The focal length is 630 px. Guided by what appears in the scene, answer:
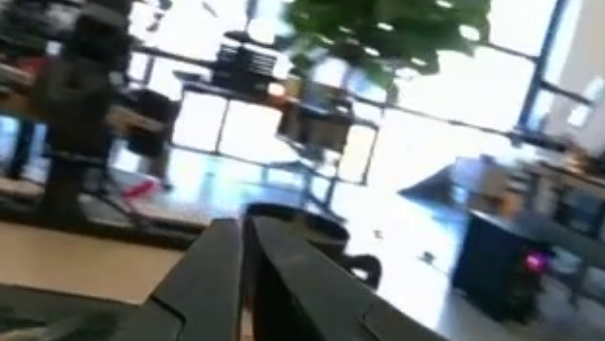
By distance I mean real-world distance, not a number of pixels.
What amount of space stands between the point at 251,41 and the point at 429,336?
506.4cm

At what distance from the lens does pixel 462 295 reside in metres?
4.505

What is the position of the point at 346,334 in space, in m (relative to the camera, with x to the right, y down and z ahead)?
(0.004, 0.017, 0.067)

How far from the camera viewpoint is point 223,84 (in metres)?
5.009

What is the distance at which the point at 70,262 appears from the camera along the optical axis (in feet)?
2.161

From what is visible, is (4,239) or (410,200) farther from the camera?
(410,200)

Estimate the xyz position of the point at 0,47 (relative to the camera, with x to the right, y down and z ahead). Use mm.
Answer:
(-276, -113, 537)

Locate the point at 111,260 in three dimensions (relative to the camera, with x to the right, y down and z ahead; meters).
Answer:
(-0.219, 0.104, 0.699)

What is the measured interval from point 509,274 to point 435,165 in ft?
5.498

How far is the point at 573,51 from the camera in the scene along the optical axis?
5.588 meters

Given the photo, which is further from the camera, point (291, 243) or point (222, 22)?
point (222, 22)

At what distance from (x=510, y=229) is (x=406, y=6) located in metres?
3.972

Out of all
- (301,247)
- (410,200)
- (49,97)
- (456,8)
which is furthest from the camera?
(410,200)

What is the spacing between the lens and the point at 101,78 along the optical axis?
0.546m

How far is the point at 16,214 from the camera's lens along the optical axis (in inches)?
28.38

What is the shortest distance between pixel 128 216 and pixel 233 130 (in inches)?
170.60

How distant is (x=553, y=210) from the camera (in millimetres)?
4952

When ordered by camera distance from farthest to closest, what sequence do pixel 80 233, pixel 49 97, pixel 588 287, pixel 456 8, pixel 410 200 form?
pixel 410 200 > pixel 588 287 > pixel 80 233 > pixel 456 8 > pixel 49 97

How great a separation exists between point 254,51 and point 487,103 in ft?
7.047

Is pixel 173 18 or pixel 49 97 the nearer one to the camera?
pixel 49 97

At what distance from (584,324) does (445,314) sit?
117.0 cm

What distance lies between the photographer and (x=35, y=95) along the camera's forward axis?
52.6 cm

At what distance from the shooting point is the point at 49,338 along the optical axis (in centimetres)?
48.9
